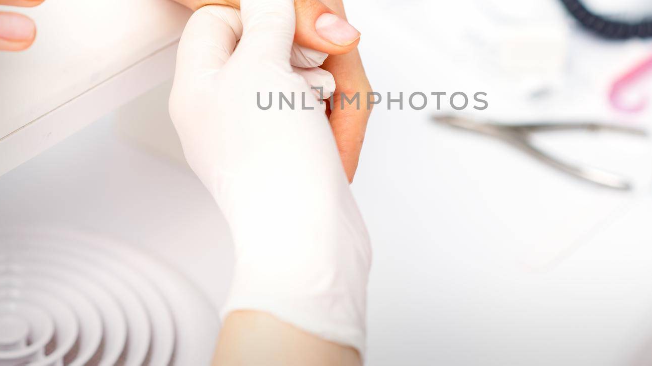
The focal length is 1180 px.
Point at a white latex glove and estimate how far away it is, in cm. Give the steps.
Position in the image: (272, 165)
Edge pixels: (224, 7), (324, 338)
Size in the image = √((324 − 224)² + (338 − 7)²) = 346 px
Actual size ≈ 17.0 cm
Distance = focal length × actual size ÷ size in the image = 1180 × 17.0 ÷ 346 = 58.0 cm
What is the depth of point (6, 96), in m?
0.634
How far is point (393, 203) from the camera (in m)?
0.819
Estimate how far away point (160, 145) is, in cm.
83.1
